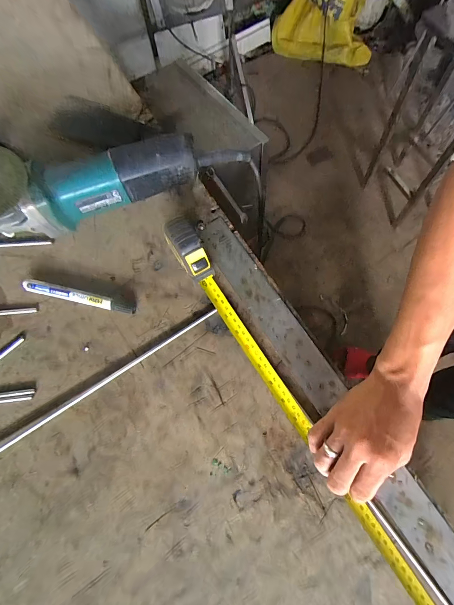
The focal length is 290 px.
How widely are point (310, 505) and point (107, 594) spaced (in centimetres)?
22.7

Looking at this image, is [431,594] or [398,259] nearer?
[431,594]

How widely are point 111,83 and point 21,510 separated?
0.602 meters

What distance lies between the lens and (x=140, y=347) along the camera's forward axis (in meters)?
0.378

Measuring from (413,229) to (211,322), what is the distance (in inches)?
48.22

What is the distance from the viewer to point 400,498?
0.931 feet

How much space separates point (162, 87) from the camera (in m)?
0.693

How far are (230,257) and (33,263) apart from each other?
0.860 feet

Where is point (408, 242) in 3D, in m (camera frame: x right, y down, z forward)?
(0.781, -0.247, 1.184)

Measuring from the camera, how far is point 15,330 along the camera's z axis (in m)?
0.400

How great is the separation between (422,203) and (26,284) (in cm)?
145.9

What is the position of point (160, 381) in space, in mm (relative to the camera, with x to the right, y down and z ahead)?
(-77, 100, 360)

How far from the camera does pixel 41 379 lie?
375 millimetres

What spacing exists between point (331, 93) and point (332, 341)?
1228 millimetres

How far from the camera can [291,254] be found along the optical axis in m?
1.219

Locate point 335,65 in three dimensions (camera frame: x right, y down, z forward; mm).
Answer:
(550, -1145, 1494)

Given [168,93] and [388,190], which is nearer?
[168,93]

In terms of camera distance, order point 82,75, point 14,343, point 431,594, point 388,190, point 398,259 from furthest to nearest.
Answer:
point 388,190, point 398,259, point 82,75, point 14,343, point 431,594

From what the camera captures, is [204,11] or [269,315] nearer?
[269,315]

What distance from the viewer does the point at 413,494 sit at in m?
0.282

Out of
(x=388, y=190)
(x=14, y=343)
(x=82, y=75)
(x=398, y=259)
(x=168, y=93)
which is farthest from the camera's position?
(x=388, y=190)

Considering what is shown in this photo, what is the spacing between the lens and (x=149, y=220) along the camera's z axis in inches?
17.32

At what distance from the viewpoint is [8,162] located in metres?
0.368
